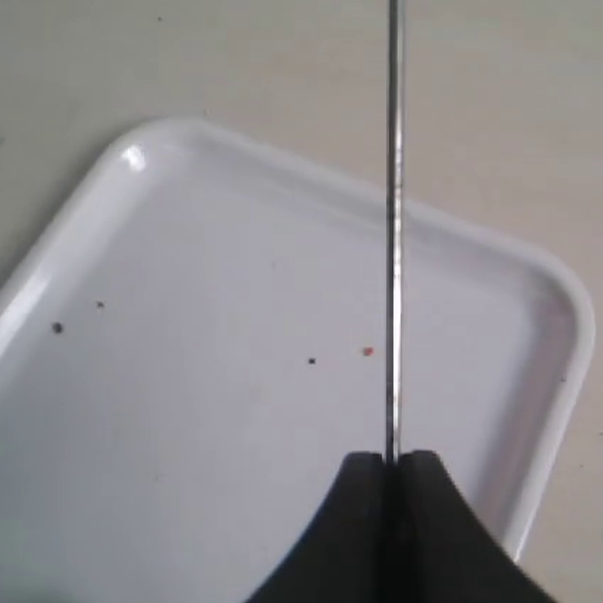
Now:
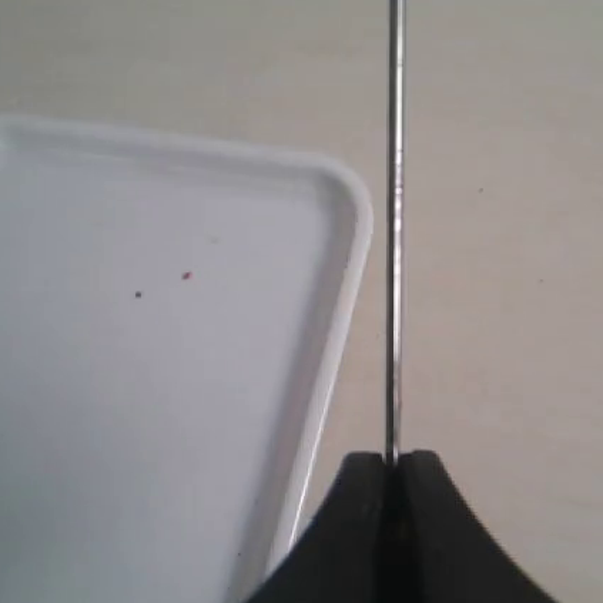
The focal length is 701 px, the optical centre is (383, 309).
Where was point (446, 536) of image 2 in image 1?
on the gripper
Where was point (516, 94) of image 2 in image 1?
out of view
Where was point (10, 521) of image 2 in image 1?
[126, 591]
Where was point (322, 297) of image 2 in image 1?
[520, 411]
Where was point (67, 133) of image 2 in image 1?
[260, 158]
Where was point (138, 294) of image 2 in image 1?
[311, 359]
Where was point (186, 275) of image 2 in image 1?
[365, 351]
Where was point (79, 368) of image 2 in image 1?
[232, 425]
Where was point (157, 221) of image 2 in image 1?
[342, 278]
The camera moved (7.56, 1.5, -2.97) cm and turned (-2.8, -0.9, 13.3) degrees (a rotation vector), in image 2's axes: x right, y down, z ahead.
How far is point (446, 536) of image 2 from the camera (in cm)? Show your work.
In image 1: it moves with the camera, so can't triangulate
Estimated depth ≈ 8.8 cm
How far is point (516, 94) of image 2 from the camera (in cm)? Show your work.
In image 1: out of view, so can't triangulate
Estimated depth ≈ 28.1 cm
